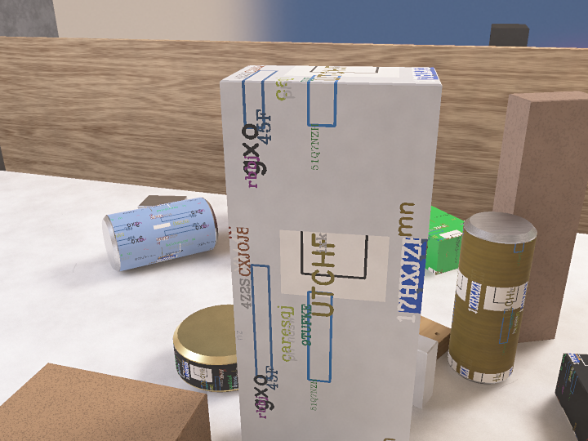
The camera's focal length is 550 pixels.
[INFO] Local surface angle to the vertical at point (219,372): 0°
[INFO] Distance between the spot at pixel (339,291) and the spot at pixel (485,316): 6.9 in
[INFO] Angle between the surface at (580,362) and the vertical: 90°
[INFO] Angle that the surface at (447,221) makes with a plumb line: 90°
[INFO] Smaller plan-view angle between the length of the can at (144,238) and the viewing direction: 61°
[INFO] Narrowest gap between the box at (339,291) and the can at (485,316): 3.2 in
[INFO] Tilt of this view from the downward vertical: 67°
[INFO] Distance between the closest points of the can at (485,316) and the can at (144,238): 11.8 in
